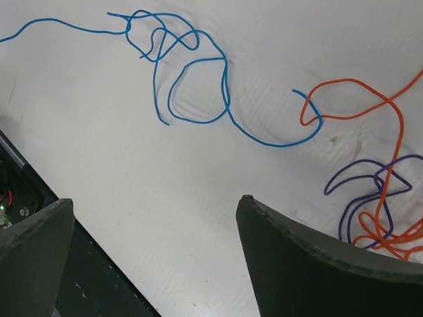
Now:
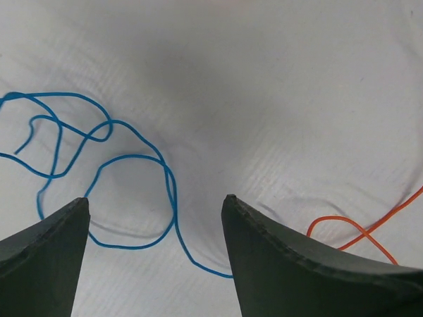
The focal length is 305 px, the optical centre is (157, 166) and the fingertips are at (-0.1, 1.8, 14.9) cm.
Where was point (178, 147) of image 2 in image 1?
[234, 48]
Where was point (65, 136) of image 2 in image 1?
[167, 37]
